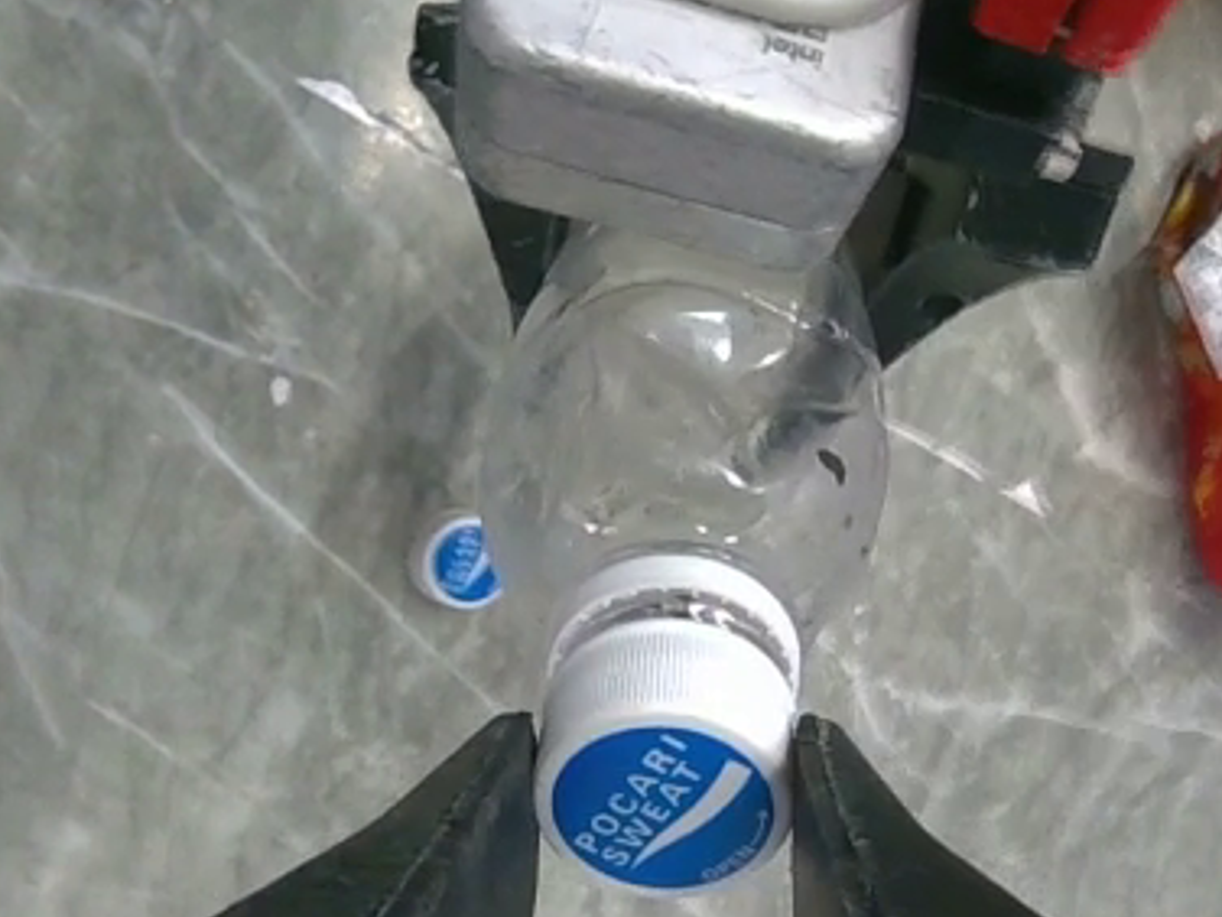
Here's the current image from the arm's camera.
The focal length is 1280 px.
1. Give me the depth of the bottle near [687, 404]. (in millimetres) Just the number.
165
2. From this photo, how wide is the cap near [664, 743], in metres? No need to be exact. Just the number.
0.03
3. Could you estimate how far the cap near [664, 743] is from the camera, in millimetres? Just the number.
134
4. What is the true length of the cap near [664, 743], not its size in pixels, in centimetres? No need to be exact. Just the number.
4
